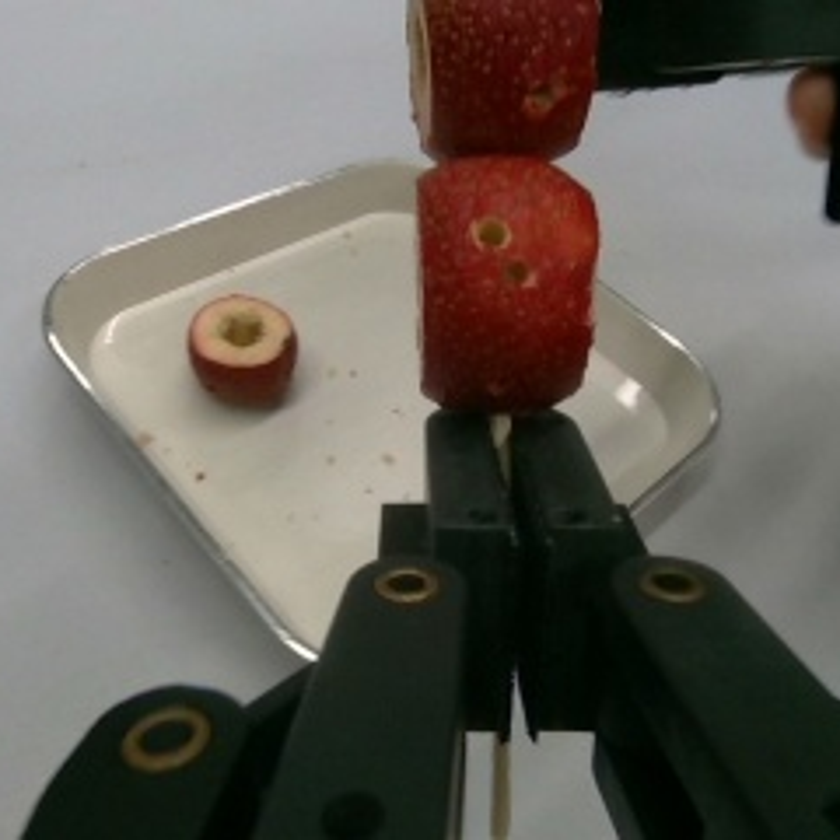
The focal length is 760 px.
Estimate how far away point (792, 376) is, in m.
0.263
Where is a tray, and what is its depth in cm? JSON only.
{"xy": [278, 481], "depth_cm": 19.5}
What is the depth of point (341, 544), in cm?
18.6
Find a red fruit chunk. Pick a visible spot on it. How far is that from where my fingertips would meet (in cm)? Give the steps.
Where the fingertips would meet: pixel (481, 470), depth ≈ 11.4 cm
Red fruit chunk: pixel (505, 215), depth ≈ 8.4 cm
Ahead = object depth − fingertip depth = 8.4 − 11.4 = -3.0 cm
Right of the fingertips ≈ 0.0 cm
Down from the fingertips ≈ -3.0 cm
Straight-line distance = √(ahead² + right² + down²) = √((-3.0)² + 0.0² + (-3.0)²) = 4.2 cm
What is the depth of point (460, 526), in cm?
7.7
